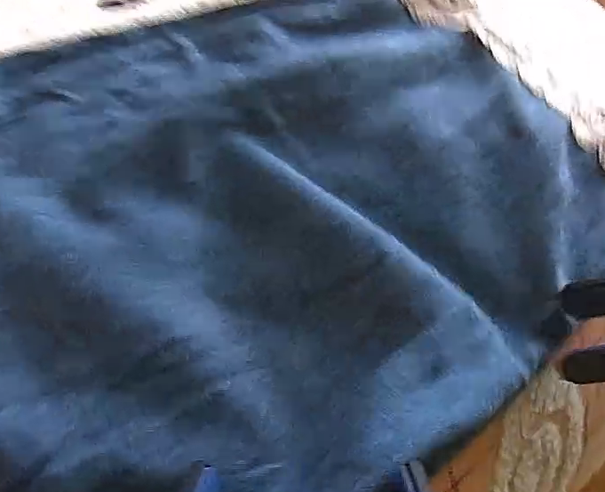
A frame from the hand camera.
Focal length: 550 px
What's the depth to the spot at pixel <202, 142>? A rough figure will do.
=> 20 centimetres
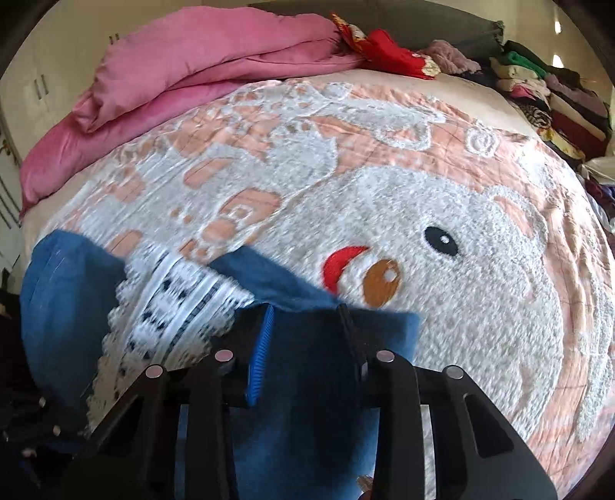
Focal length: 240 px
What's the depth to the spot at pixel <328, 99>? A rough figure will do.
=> 36 centimetres
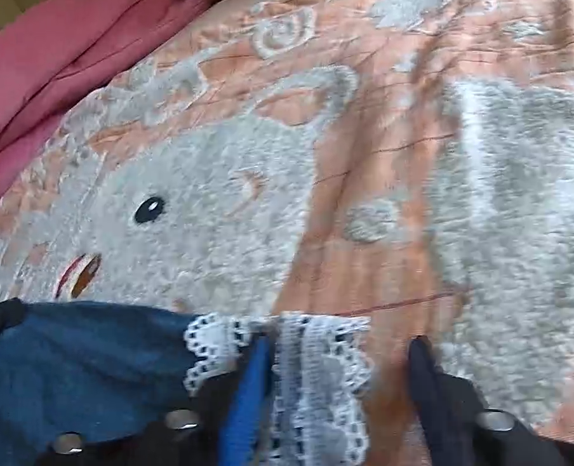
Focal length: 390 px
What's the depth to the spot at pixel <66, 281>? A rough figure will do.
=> 26 centimetres
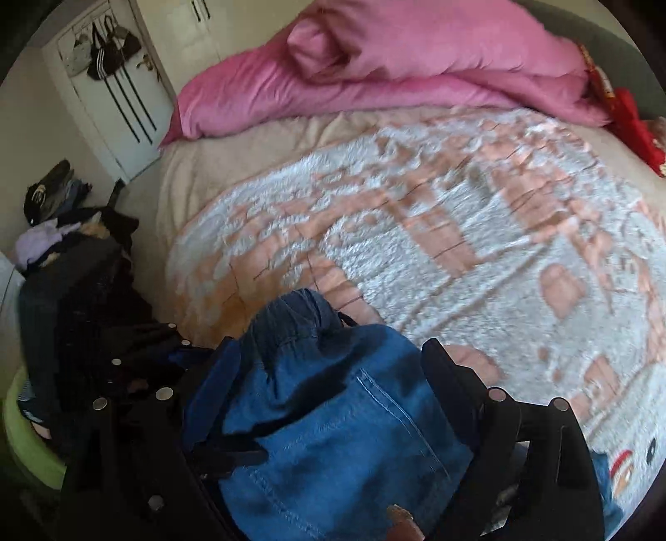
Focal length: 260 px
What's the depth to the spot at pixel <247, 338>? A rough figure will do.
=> 14 centimetres
